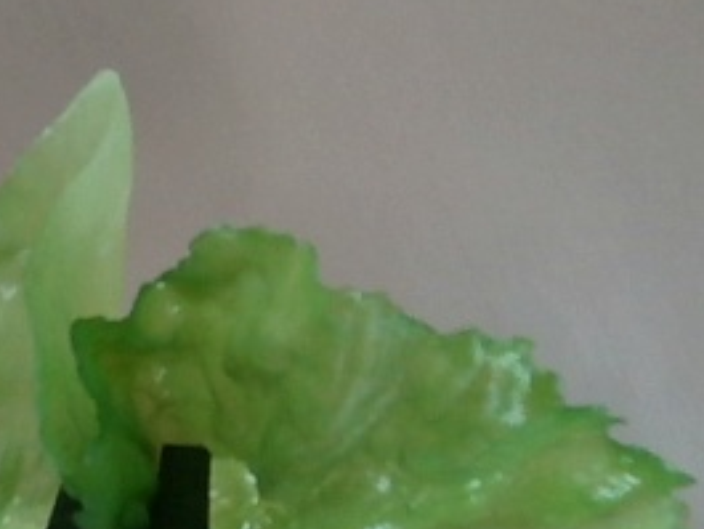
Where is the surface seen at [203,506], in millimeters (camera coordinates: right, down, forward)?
(-21, 33, 144)

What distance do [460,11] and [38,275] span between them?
0.638ft

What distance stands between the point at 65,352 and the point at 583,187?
21.5 centimetres

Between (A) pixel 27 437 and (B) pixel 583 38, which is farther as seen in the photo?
(B) pixel 583 38

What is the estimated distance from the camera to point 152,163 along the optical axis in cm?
31.6

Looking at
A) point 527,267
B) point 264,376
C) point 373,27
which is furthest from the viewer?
point 527,267

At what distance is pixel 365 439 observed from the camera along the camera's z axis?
6.23 inches

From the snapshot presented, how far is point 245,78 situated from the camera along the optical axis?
0.312 meters

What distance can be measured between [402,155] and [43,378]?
196 millimetres

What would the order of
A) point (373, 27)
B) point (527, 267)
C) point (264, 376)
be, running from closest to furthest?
point (264, 376) < point (373, 27) < point (527, 267)

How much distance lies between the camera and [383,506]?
158 mm

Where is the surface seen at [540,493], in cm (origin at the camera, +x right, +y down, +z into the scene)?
(2.7, 3.3, 16.2)

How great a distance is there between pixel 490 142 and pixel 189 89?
0.307ft

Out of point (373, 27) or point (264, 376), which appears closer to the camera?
point (264, 376)

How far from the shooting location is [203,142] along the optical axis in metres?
0.315

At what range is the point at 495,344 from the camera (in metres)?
0.162

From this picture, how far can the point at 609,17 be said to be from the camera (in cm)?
31.7

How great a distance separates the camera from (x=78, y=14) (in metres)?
0.302

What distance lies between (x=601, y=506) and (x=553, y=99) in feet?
0.592

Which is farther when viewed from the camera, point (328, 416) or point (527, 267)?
point (527, 267)

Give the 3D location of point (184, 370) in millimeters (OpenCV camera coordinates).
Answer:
(-25, 16, 153)

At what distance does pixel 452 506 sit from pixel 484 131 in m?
0.182

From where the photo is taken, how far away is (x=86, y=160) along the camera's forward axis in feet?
0.522
